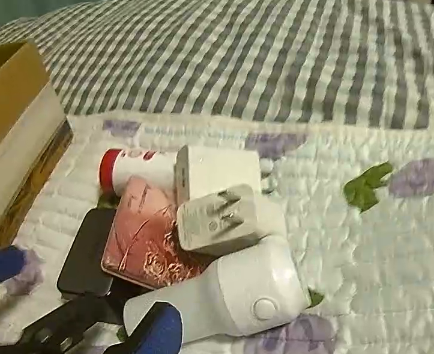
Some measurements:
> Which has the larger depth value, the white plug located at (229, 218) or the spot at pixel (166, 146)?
spot at pixel (166, 146)
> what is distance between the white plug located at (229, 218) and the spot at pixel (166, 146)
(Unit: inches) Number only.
4.8
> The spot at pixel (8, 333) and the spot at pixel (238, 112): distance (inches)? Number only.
9.7
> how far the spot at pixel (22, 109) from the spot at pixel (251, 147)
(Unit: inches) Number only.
7.7
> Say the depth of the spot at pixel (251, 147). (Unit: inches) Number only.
10.9
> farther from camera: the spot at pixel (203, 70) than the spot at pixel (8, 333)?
yep
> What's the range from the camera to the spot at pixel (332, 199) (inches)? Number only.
8.9
